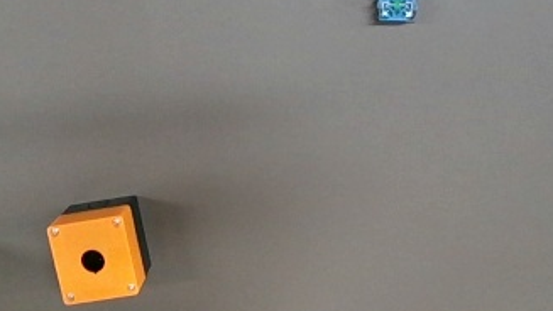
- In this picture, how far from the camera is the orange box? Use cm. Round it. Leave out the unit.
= 59
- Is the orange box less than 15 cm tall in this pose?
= yes
